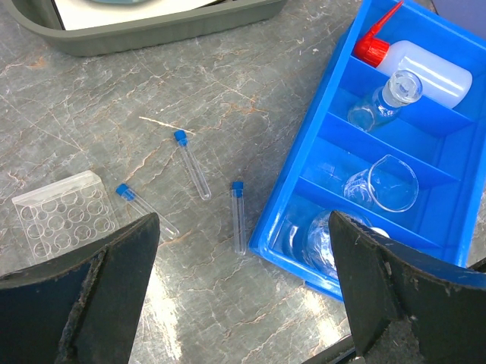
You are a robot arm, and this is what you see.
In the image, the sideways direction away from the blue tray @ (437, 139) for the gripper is left.
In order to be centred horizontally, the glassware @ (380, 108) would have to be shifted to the left.
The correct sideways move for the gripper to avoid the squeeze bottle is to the left.
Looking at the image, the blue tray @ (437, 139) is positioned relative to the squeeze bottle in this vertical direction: down.
